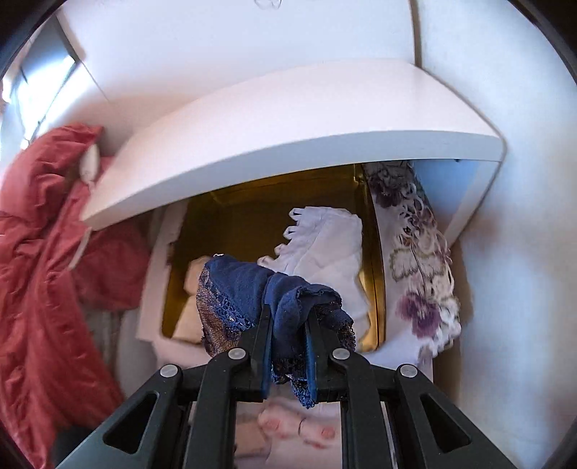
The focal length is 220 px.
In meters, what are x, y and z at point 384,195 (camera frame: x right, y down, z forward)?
(0.153, -0.085, 0.323)

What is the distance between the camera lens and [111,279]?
12.17 inches

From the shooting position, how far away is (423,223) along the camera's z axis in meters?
0.277

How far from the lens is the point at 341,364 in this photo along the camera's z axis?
0.230 ft

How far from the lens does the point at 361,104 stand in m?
0.158

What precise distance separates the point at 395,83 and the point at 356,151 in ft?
0.387

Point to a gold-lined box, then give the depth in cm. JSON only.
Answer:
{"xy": [252, 216], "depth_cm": 38.6}

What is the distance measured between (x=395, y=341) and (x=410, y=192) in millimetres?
228

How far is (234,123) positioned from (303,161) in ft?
0.308

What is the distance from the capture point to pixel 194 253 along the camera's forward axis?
36.0 centimetres

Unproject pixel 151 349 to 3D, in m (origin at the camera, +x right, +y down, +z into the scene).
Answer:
(-0.271, 0.199, 0.341)

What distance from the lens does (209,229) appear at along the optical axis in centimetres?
39.9

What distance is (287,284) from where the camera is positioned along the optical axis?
4.64 inches

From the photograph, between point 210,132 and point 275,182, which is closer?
point 210,132

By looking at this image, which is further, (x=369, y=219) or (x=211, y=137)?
(x=369, y=219)

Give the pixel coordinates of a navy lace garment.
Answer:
[252,289]

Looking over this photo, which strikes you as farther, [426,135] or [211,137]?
[211,137]

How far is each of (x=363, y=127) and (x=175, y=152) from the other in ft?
0.653

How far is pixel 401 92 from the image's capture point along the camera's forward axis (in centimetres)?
15.5
